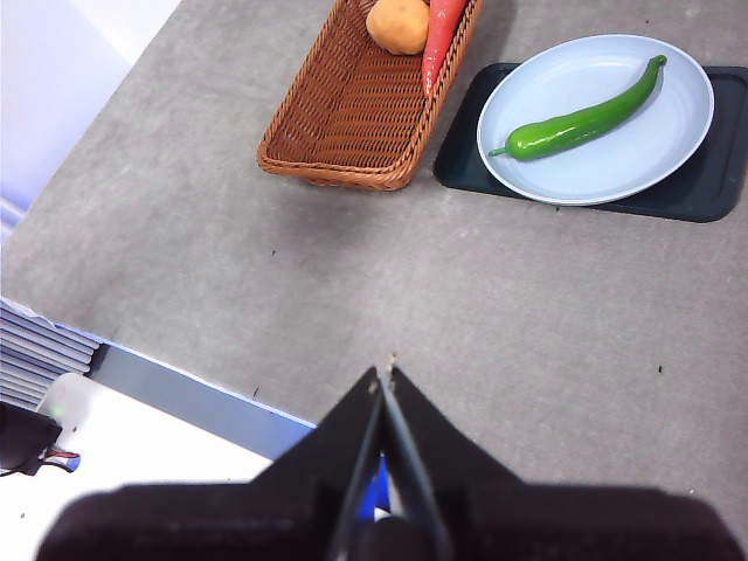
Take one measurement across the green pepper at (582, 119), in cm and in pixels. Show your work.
Physical span ≈ 13.8 cm
Endpoints: (512, 156), (656, 81)
Span in pixels = √((656 − 512)² + (156 − 81)²) = 162 px
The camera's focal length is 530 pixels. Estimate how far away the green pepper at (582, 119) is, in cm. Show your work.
Depth = focal length × physical span / span in pixels = 530 × 13.8 / 162 = 45.1 cm
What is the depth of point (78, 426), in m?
0.675
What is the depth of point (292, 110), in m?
0.572
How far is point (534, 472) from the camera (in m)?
0.378
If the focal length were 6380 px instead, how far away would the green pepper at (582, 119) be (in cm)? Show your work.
Depth = focal length × physical span / span in pixels = 6380 × 13.8 / 162 = 543.5 cm
